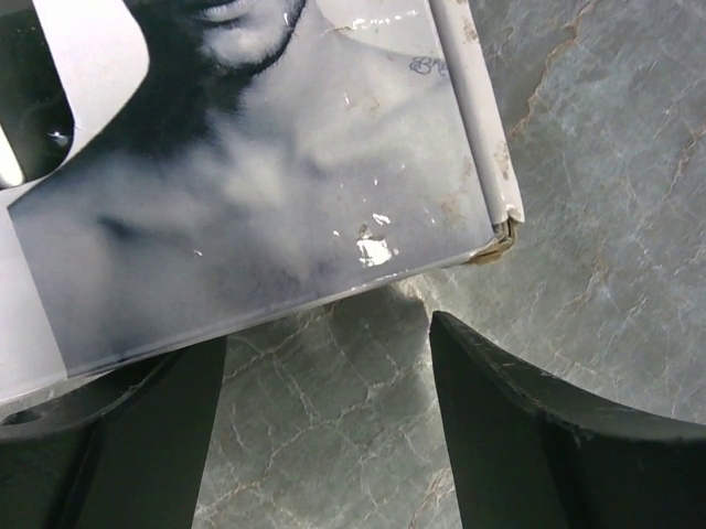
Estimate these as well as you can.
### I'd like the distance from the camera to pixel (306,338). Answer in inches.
The estimated depth of pixel (306,338) from the camera is 6.1 inches.

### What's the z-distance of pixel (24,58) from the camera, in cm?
In this image, the depth of pixel (24,58) is roughly 9.6 centimeters.

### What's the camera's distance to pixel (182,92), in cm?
Pixel (182,92) is at a depth of 9.7 centimeters.

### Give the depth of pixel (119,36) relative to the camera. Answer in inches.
From the viewpoint of this photo, pixel (119,36) is 3.7 inches away.

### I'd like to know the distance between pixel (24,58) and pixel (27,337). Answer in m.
The straight-line distance between pixel (24,58) and pixel (27,337) is 0.058 meters.

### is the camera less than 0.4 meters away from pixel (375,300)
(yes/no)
yes

